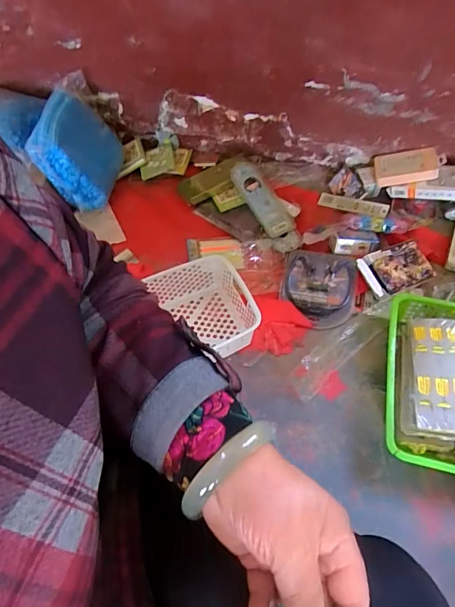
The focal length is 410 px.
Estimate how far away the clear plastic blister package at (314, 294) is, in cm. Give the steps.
Opposite edges: (319, 252), (319, 329)
Physical span ~ 16.6 cm
Span in the image = 329 - 252 = 77 px
Distance = focal length * physical span / span in the image = 410 * 16.6 / 77 = 88.4 cm
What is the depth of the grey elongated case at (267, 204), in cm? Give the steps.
Opposite edges: (237, 162), (286, 234)
Physical span ~ 20.7 cm
Span in the image = sqrt((286 - 237)**2 + (234 - 162)**2) = 87 px
Distance = focal length * physical span / span in the image = 410 * 20.7 / 87 = 97.6 cm
